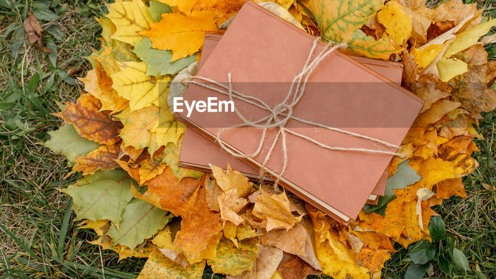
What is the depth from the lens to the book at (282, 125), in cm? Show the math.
Edges: (208, 56), (385, 169)
Actual size parallel to the image plane ≈ 20.3 cm
Apparent size = √((385 - 208)² + (169 - 56)²) = 210 px
Focal length ≈ 900 px
Depth = focal length · actual size / apparent size = 900 · 20.3 / 210 = 87.0 cm
